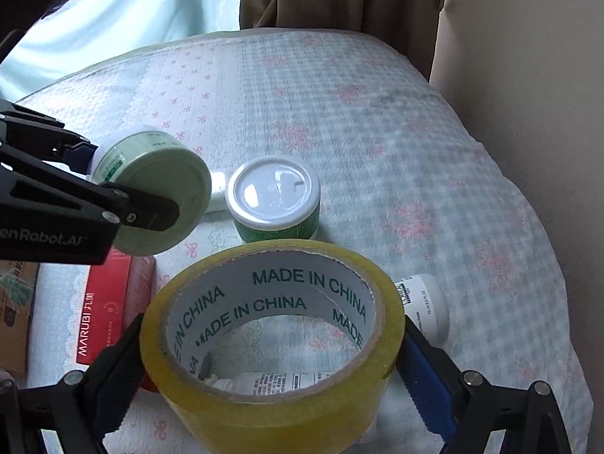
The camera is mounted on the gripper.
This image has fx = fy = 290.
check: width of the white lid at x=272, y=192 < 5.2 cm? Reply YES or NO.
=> NO
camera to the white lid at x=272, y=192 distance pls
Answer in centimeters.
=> 20.2 cm
